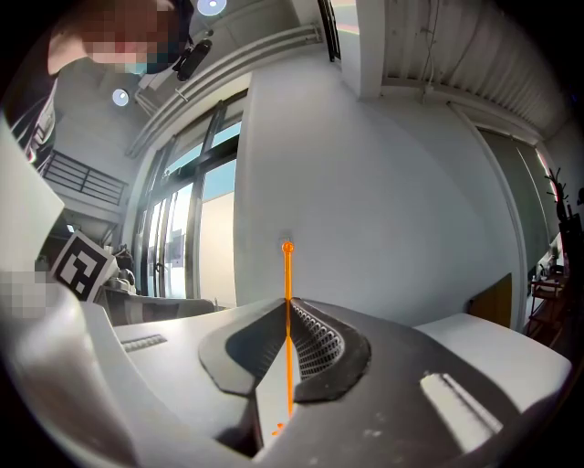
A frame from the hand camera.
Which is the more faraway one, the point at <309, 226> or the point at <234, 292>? The point at <234, 292>.
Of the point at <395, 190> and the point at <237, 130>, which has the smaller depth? The point at <395, 190>.
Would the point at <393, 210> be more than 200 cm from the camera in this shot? Nope.
